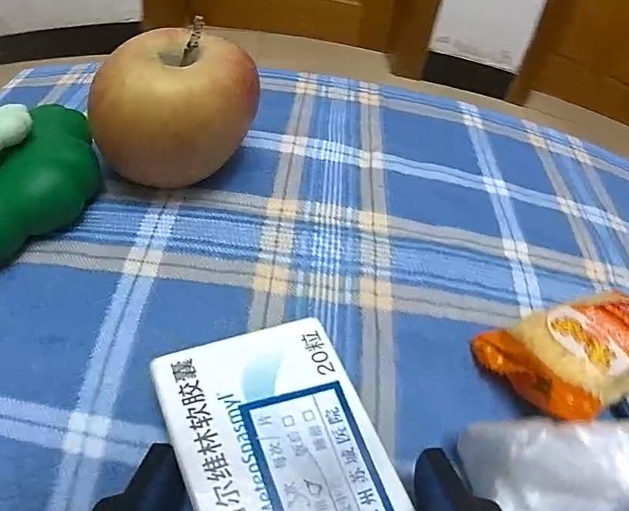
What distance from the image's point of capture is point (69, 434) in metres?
0.116

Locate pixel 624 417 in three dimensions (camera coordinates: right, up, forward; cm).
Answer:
(11.9, -5.6, 14.3)

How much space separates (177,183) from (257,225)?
3.7cm

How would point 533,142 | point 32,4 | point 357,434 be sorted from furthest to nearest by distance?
point 32,4 → point 533,142 → point 357,434

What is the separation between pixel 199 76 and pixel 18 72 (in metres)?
1.742

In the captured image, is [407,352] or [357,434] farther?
[407,352]

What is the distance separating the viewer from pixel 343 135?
23.9 centimetres

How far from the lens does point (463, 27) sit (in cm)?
145.8

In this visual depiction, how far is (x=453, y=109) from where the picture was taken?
0.932ft

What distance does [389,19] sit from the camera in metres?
1.634

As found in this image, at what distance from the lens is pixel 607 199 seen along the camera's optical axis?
0.252 metres

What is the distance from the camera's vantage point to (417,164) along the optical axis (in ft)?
0.758

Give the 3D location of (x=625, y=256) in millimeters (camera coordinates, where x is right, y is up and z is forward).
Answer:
(168, 6, 216)

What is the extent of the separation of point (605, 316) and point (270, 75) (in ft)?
0.744

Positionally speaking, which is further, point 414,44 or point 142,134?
point 414,44

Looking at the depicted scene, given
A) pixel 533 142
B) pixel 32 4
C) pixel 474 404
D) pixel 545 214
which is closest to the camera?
pixel 474 404

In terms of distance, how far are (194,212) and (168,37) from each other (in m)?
0.073

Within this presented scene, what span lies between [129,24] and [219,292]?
1642mm

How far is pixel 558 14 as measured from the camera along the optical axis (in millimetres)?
1376

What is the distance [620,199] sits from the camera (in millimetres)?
257

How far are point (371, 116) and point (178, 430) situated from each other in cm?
20.6

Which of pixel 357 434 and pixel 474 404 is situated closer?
pixel 357 434

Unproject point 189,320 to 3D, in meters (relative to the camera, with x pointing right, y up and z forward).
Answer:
(-0.041, -0.021, 0.149)
